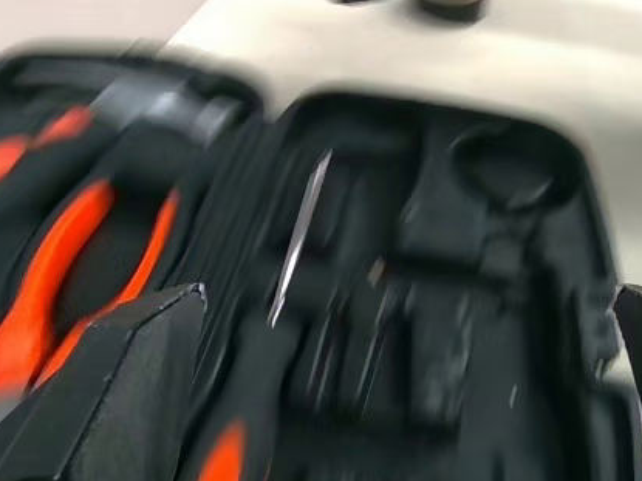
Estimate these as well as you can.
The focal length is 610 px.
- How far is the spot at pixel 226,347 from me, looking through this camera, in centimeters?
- 19.6 cm
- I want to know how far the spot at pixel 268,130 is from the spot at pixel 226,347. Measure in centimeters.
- 10.8 cm
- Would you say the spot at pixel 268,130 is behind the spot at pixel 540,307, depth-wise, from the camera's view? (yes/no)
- yes
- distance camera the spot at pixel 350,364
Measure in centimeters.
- 19.8 cm
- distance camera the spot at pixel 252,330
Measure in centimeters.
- 19.9 cm
